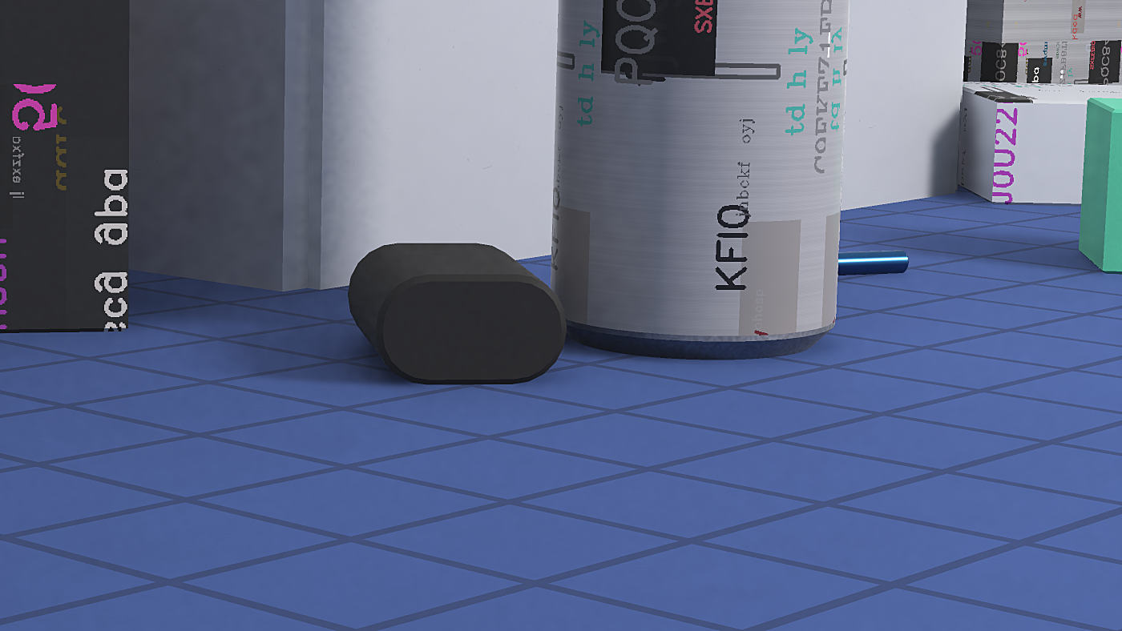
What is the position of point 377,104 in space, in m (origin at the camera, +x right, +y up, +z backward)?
(-0.038, 0.044, -0.559)

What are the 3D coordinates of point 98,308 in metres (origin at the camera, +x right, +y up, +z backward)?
(-0.084, 0.001, -0.490)

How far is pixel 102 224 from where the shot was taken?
1.600 feet

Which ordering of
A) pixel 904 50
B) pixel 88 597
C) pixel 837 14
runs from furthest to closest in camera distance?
1. pixel 904 50
2. pixel 837 14
3. pixel 88 597

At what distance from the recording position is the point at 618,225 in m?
0.476

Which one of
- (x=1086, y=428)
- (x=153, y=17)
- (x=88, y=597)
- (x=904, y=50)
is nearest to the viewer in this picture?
(x=88, y=597)

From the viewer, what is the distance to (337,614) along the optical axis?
30.5cm

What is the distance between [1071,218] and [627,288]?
27.0 cm

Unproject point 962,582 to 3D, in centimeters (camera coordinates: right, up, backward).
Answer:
(4.9, -3.2, -32.7)

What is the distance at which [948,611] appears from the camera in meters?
0.314

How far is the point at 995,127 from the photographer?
739mm

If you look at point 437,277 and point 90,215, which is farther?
point 90,215

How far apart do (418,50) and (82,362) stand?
135 millimetres

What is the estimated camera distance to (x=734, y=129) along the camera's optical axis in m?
0.470

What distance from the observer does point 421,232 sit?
0.575m

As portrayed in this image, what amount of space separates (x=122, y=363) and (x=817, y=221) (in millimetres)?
125

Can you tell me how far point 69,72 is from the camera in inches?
18.98

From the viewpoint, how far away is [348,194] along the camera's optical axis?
554 mm

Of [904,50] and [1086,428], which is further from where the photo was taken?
[904,50]

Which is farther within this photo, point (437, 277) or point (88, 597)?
point (437, 277)

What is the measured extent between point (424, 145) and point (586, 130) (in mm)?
99

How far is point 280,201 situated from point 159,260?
0.122 feet

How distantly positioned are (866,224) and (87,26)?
265 millimetres
